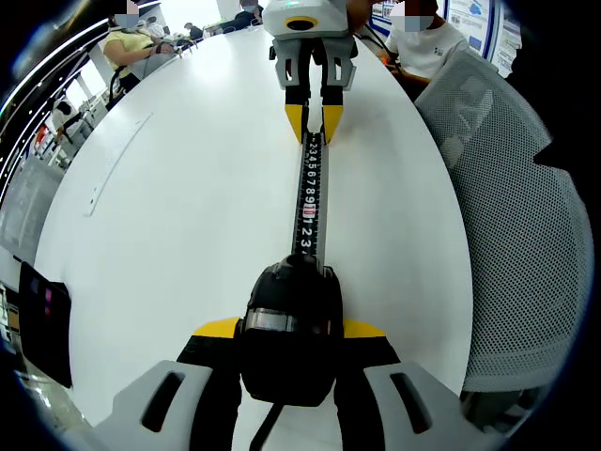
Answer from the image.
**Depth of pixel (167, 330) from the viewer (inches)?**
Close to 6.0 in.

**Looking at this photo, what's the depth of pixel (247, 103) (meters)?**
It's 0.288 m away.

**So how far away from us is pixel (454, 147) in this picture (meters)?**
Estimated at 0.199 m.

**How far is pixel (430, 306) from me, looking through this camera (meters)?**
Roughly 0.144 m from the viewpoint.

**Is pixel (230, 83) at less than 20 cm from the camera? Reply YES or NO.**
NO

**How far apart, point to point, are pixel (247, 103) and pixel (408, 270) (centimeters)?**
34.2 cm

